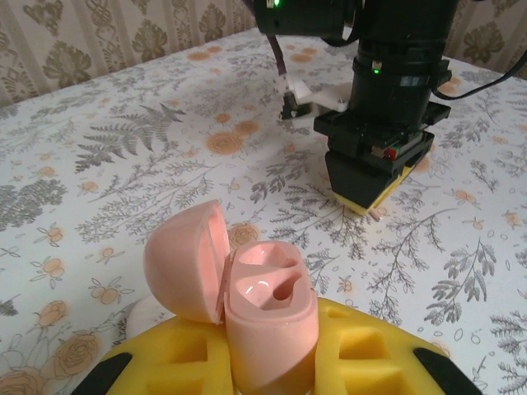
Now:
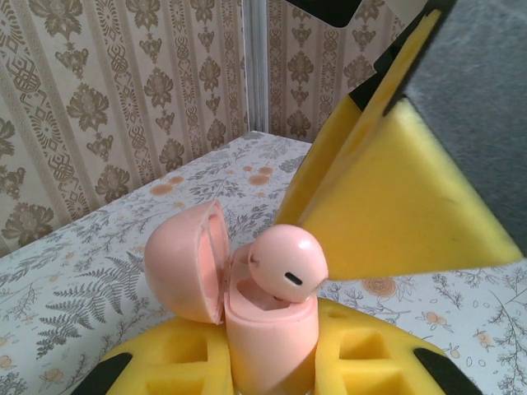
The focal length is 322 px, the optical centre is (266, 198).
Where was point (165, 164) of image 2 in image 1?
[204, 34]
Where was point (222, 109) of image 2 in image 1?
out of view
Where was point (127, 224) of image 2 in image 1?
[162, 81]
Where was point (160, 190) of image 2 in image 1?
[198, 56]
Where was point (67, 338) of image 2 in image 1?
[102, 162]
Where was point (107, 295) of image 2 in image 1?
[139, 134]
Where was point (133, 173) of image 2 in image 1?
[171, 35]
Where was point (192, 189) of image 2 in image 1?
[230, 59]
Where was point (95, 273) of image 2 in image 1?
[129, 117]
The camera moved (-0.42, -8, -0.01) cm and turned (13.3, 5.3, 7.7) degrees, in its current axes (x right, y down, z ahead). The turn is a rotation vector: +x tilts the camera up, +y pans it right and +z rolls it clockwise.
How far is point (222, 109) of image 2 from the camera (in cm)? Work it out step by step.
Match in image 1: out of view, so can't triangulate
Depth by eye ≈ 76.4 cm
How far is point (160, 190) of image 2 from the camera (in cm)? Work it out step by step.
Match in image 1: (198, 56)
Lens distortion: small
Corrected for the turn = (198, 56) rotated by (-13.3, -5.3, -7.7) degrees = (159, 147)
Parallax in y = 147 - 190 = -43 px
Pixels from centre = 147 - 198 = -51 px
Depth = (focal length · move down - pixels from centre · move ahead) / parallax = (322 · (-8) - (-51) · (-0.01)) / (-43) = (-2576 - 0.51) / (-43) = -2576.51 / (-43) = 59.9 cm
